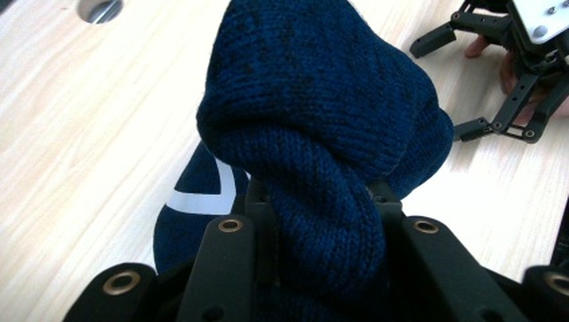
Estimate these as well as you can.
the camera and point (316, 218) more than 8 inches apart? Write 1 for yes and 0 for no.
0
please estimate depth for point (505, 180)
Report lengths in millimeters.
The camera is 275 millimeters from point (505, 180).
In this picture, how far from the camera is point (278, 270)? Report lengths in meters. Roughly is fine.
Its depth is about 0.08 meters.
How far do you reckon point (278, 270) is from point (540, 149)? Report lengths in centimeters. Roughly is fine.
It's about 33 centimeters.
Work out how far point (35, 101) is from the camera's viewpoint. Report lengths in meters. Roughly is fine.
Point (35, 101) sits about 0.29 meters away.
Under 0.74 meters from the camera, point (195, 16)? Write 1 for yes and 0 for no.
1
